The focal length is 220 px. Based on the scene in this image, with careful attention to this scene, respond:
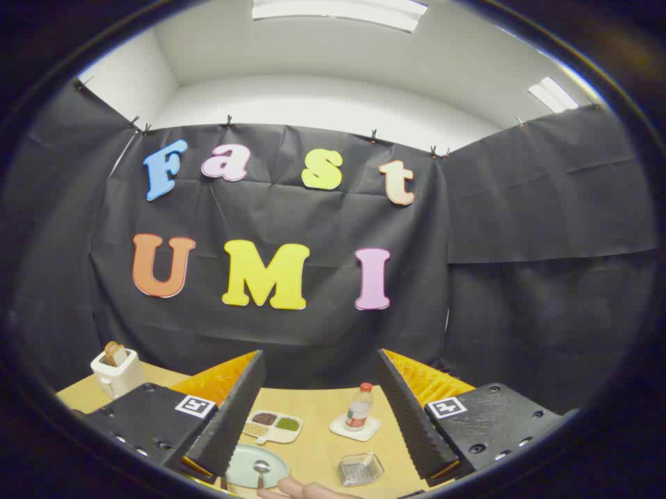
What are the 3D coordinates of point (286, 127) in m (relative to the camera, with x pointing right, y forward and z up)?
(-0.232, 0.966, 0.718)

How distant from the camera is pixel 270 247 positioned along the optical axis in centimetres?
87.0

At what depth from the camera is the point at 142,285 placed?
662 mm

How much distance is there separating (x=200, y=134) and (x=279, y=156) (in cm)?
47.4

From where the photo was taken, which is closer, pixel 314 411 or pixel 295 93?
pixel 314 411

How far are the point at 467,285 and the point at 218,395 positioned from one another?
103.0 centimetres

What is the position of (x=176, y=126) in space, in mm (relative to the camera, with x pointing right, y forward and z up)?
(-864, 808, 798)

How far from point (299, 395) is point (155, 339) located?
2.180 ft

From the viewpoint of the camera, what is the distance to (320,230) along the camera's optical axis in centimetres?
93.9

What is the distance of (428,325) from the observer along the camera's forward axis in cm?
91.8

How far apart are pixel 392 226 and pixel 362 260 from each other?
9.39 inches

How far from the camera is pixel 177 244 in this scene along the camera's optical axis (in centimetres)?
74.8

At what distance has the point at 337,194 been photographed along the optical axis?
0.979m

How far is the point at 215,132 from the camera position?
2.837ft

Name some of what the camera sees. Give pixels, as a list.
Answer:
- wire cutlery holder (361,468)
- white square coaster (354,430)
- white toaster (117,371)
- light wooden table (309,454)
- pale green round plate (243,472)
- white divided dish (272,425)

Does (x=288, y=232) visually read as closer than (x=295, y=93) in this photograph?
Yes

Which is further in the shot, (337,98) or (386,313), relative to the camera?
(337,98)

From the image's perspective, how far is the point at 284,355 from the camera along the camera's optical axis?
0.810 meters
